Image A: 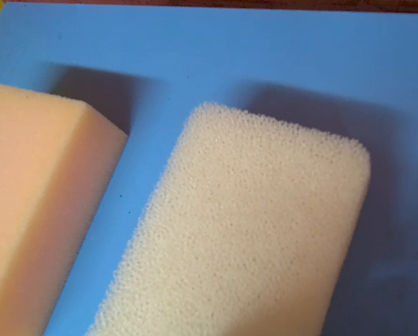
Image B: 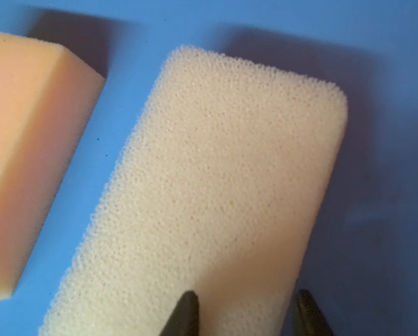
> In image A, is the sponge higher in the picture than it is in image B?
no
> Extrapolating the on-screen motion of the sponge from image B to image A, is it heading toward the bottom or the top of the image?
the bottom
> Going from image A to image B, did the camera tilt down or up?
down
